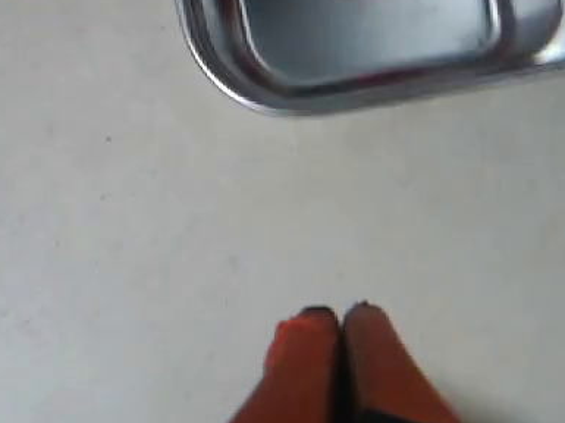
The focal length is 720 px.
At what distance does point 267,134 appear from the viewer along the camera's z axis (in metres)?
0.293

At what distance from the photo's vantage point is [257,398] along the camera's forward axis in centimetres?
8.9

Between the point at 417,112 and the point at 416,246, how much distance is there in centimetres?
5.5

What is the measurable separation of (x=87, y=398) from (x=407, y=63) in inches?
7.34

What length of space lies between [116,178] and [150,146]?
19 mm

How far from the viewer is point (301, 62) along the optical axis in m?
0.285

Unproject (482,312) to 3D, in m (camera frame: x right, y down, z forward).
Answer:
(0.082, 0.041, 0.295)

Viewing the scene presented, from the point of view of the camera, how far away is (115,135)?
29.4 cm

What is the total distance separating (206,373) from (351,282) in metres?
0.069

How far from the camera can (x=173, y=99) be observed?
0.292m

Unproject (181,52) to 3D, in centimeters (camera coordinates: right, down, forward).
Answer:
(-4.1, -6.4, 29.1)

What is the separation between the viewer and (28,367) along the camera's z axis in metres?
0.304

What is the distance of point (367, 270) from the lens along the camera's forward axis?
0.969 ft

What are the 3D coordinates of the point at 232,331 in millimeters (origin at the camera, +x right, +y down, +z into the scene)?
(-20, 48, 300)

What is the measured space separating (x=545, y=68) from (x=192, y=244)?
151 millimetres

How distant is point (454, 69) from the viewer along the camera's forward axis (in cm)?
28.1

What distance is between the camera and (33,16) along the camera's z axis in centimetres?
29.1

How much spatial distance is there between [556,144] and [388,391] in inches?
8.96
